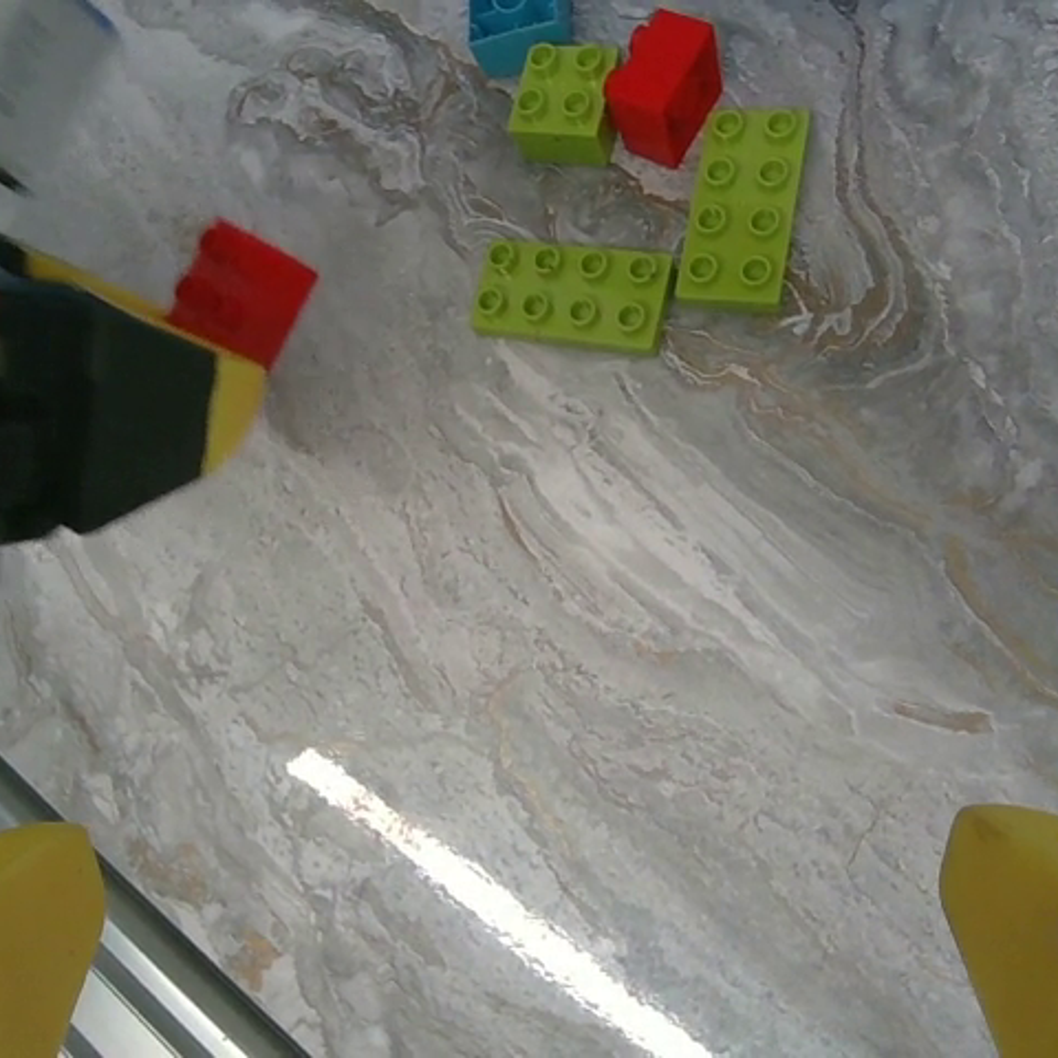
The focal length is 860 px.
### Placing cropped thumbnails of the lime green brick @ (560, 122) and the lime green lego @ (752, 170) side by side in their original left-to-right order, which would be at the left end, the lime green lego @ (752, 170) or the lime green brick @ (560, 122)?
The lime green brick.

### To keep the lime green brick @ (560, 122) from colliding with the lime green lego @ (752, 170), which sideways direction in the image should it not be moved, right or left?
Right.

